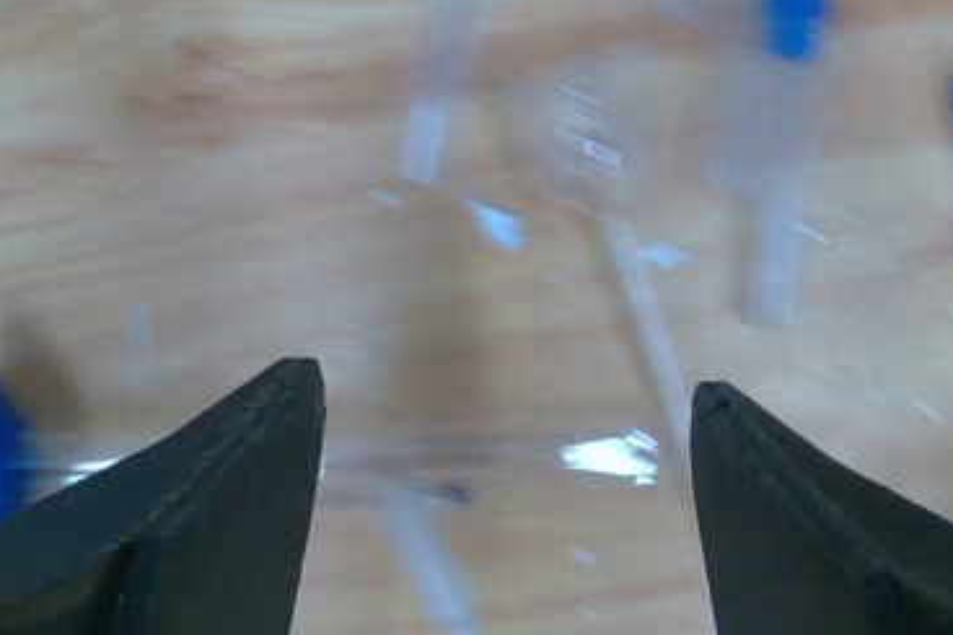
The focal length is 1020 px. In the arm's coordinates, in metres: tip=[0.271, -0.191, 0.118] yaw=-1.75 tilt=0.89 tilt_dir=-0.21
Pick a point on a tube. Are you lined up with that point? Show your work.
Tube: at (609, 460)
Spot straight below the gripper: (492, 350)
Offset right in the image ≈ 0.030 m
Offset up in the image ≈ -0.027 m
Image right, in the arm's axes = (cos(yaw), sin(yaw)) = (cos(-1.75), sin(-1.75)) = (-0.178, -0.984)
Image up, in the arm's axes = (-sin(yaw), cos(yaw)) = (0.984, -0.178)
Move = offset right · image right + offset up · image up = 0.030 · (-0.178, -0.984) + (-0.027) · (0.984, -0.178) = (-0.032, -0.025) m
New position = tip + move = (0.271, -0.191) + (-0.032, -0.025) = (0.239, -0.216) m
Distance to move = √((-0.032)² + (-0.025)²) = 0.041 m
Lined up (within 0.02 m)? 0.041 ≥ 0.02, so no
